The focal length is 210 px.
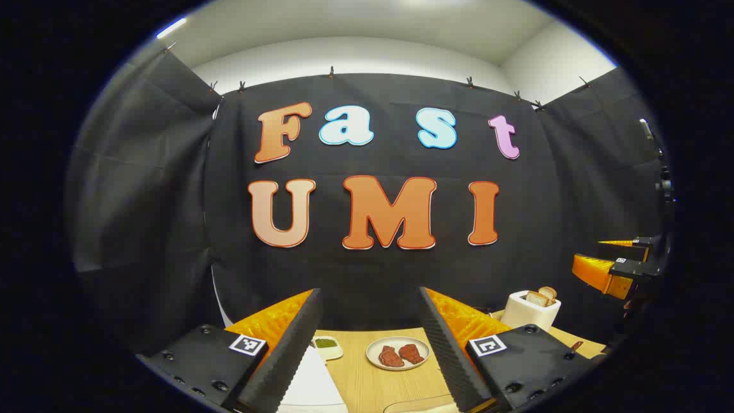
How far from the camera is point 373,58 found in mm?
967

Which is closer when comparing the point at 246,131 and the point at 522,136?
the point at 522,136

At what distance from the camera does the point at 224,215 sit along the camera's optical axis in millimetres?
853

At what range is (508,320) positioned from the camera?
0.457 m

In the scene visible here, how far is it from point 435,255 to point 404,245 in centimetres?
14.0

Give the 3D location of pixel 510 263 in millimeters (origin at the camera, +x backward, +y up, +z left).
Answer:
(-659, -265, -590)

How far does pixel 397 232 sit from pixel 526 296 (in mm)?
570

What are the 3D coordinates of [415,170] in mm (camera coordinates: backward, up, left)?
(-800, 167, -198)

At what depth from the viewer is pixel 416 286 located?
0.759 meters

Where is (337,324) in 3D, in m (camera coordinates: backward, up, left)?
(-0.750, -0.589, 0.132)

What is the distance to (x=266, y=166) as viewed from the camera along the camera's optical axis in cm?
86.0

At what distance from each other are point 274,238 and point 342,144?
0.550 m

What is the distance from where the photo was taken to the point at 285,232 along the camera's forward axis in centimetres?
81.0

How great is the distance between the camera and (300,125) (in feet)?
2.850

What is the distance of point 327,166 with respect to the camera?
82.0 centimetres

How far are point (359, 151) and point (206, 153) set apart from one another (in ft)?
2.879

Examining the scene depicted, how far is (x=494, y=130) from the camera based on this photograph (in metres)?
0.759

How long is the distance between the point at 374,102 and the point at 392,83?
190 millimetres

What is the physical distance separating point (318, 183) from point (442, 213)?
0.519 metres
